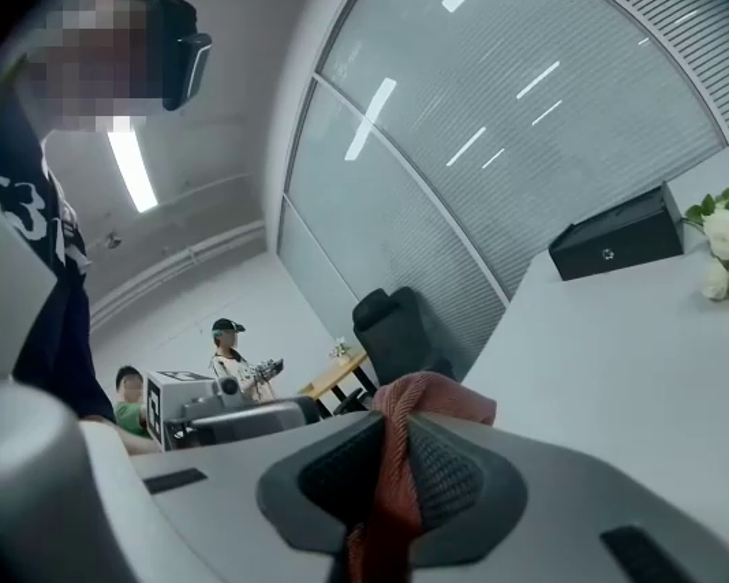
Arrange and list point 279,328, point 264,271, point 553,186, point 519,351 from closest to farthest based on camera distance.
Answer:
1. point 519,351
2. point 553,186
3. point 279,328
4. point 264,271

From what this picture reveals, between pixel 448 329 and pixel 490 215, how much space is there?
2.290 ft

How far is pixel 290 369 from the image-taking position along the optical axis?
7.690 feet

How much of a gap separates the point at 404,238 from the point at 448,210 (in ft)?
1.031

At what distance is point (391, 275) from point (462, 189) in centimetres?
68.8

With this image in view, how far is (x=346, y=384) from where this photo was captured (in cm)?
219.6

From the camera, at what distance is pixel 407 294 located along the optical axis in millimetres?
1202

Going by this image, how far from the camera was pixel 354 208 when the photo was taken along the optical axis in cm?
132.1

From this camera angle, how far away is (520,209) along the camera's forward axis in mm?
632

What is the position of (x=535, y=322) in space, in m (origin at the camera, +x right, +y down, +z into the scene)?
(0.290, 0.049, 0.278)

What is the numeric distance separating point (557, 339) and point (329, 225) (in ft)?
5.278

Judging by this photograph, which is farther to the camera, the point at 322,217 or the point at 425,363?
the point at 322,217

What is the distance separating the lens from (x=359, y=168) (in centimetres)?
114.2

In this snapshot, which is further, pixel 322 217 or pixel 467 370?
pixel 322 217

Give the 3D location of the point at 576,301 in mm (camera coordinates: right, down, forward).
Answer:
(338, 7, 231)

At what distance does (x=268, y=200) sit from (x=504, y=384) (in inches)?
107.15

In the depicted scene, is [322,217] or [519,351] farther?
[322,217]

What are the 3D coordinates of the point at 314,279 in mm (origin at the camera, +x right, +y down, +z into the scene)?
(-537, -135, 2236)

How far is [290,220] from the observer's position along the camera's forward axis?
2079 millimetres

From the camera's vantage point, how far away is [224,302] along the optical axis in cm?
245.6

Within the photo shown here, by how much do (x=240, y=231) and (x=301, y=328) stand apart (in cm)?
146.9

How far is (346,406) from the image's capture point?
104.5 centimetres

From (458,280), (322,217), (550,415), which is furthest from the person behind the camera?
(322,217)
